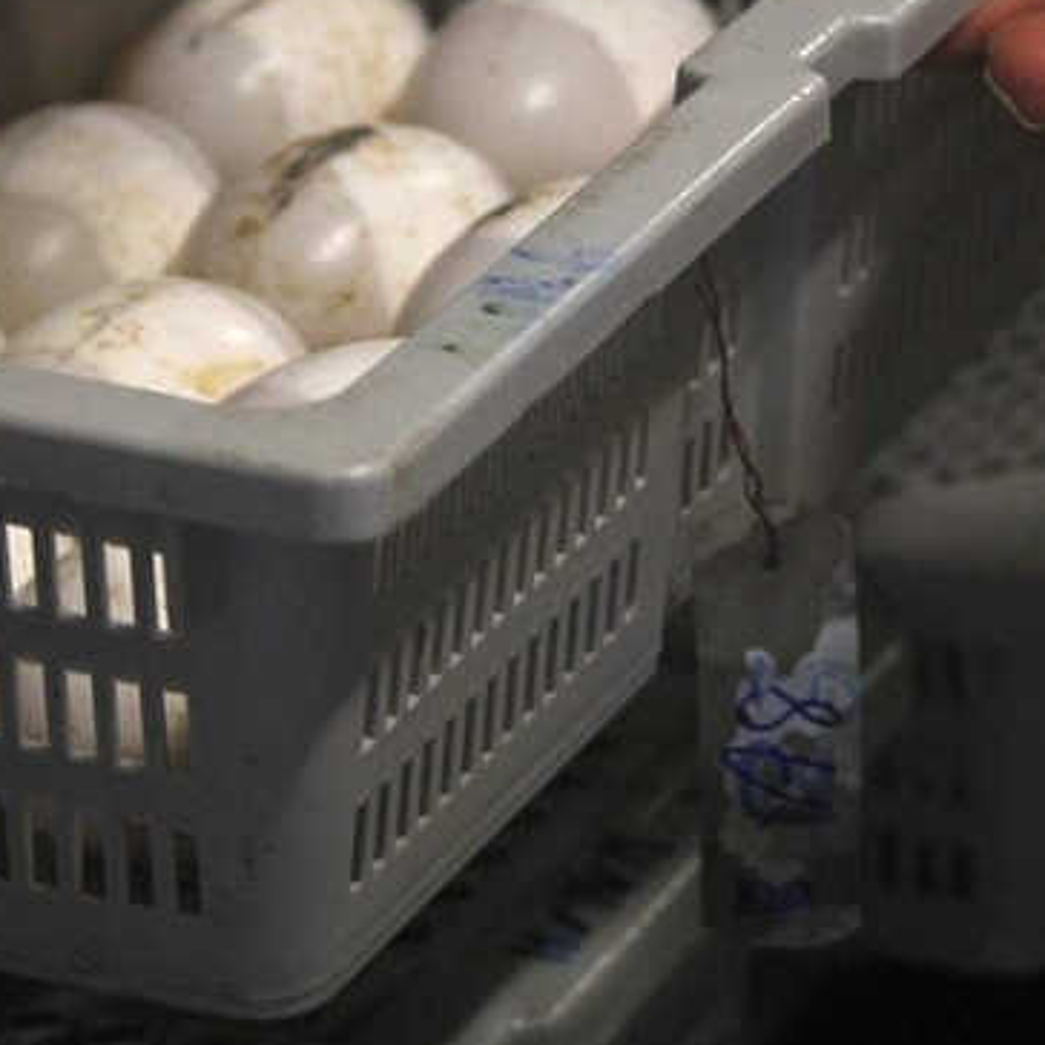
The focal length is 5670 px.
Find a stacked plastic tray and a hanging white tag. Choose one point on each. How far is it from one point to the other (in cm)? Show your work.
Stacked plastic tray: at (492, 463), depth ≈ 93.8 cm
Hanging white tag: at (779, 710), depth ≈ 100.1 cm
Gap across the image ≈ 6.9 cm
Depth gap = 100.1 - 93.8 = 6.3 cm
Total distance = sqrt(gap across the image^2 + depth gap^2) = sqrt(6.9^2 + 6.3^2) = 9.3 cm
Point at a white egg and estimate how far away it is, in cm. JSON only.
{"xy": [41, 1], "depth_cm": 116.3}
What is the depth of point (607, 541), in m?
0.990
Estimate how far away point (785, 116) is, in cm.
96.3
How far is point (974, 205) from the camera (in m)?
1.131
